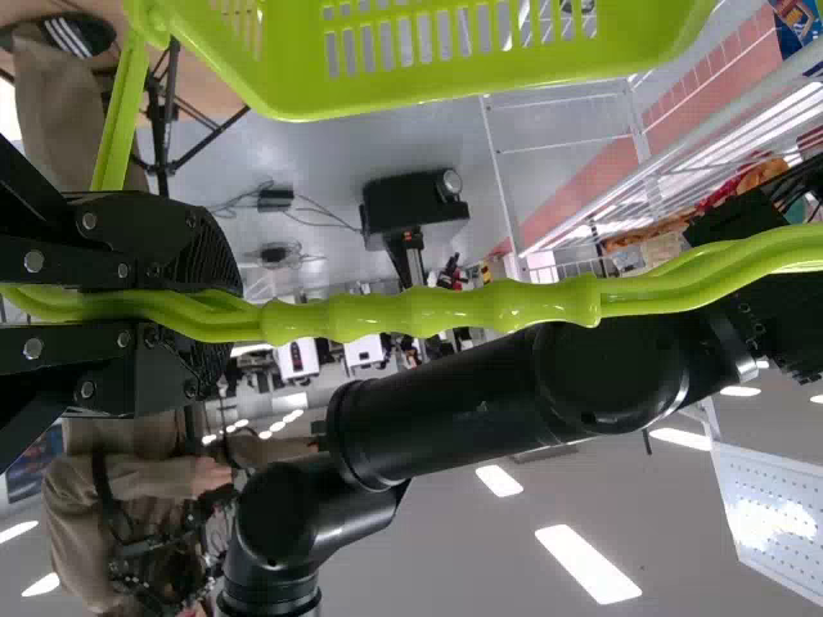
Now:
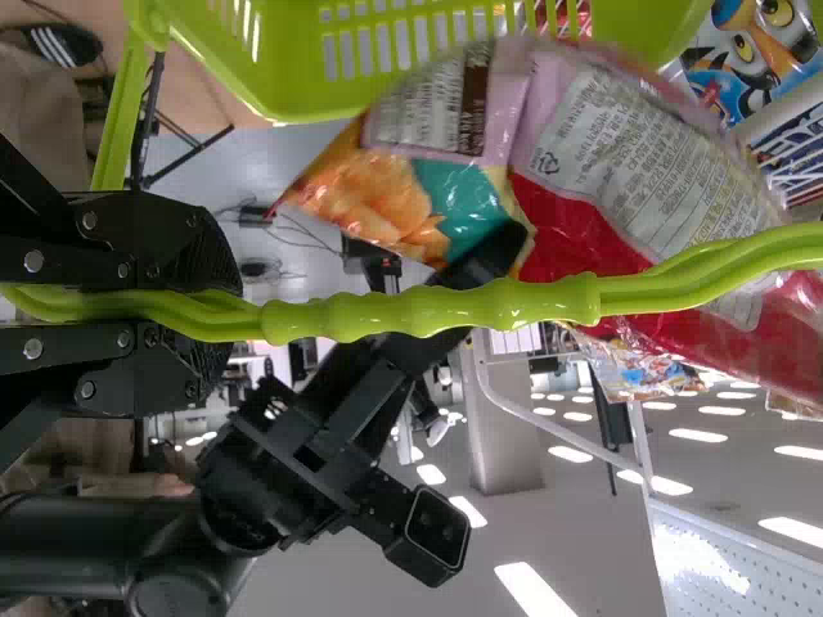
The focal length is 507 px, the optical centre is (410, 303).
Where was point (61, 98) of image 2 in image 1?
[79, 89]
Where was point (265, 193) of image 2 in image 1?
[282, 176]
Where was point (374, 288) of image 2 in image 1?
[396, 264]
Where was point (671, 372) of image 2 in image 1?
hidden
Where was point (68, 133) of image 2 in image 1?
[91, 124]
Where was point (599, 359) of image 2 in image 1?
hidden
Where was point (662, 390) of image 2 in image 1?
hidden
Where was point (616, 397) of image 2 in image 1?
hidden
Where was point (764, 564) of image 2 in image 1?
out of view
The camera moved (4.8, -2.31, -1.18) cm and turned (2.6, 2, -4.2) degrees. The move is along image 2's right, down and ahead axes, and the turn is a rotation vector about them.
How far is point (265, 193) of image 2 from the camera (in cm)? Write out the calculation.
In image 1: (282, 176)
Lens distortion: small
Corrected for the turn = (282, 176) rotated by (-2.6, -2, 4.2) degrees = (273, 190)
Disparity in x = 273 − 265 = 8 px, too small to triangulate
Depth by eye ≈ 259.5 cm
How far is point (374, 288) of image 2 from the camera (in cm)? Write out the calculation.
In image 1: (396, 264)
Lens distortion: small
Corrected for the turn = (396, 264) rotated by (-2.6, -2, 4.2) degrees = (380, 285)
Disparity in x = 380 − 374 = 6 px, too small to triangulate
Depth by eye ≈ 304.6 cm
